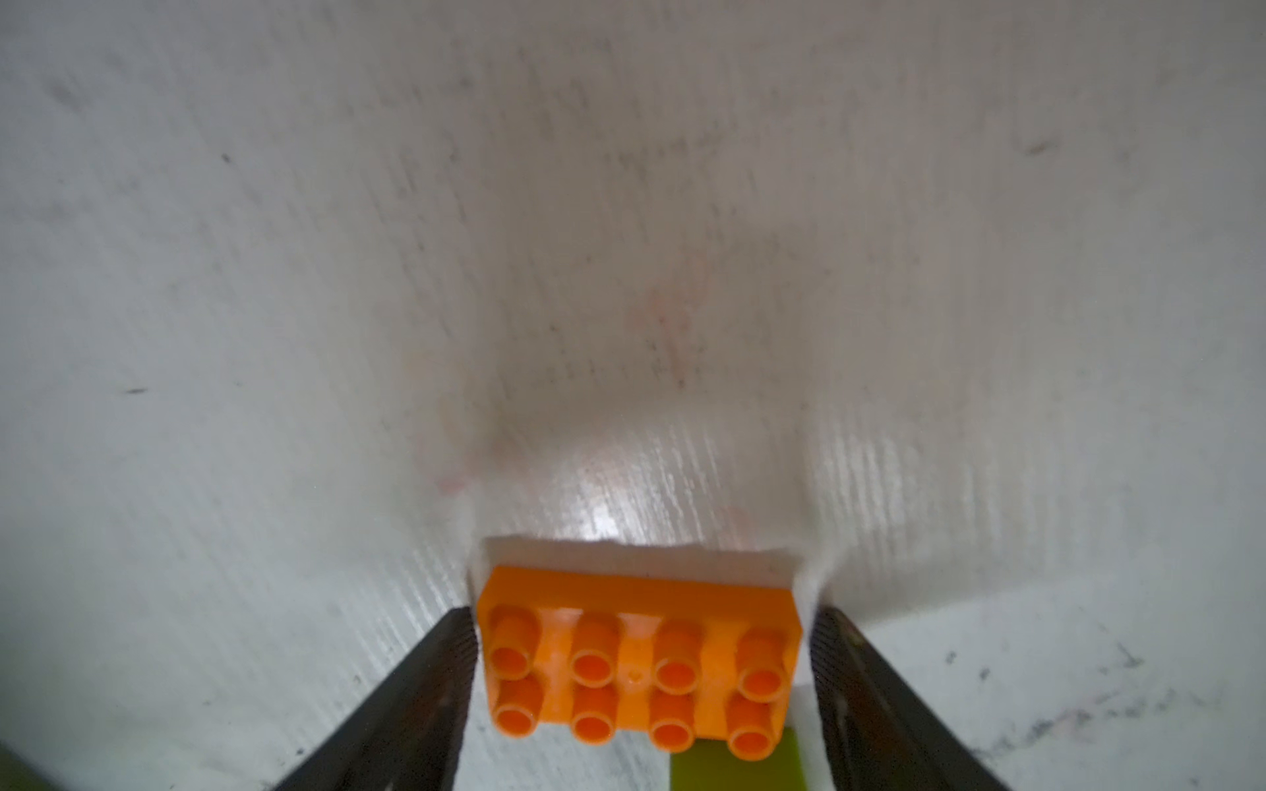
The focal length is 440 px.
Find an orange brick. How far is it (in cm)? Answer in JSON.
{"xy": [661, 657], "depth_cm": 8.5}
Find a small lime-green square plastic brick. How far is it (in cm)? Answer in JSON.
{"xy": [705, 767], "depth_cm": 10.3}
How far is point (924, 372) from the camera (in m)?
0.082
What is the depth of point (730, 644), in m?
0.088
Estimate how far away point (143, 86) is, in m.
0.073
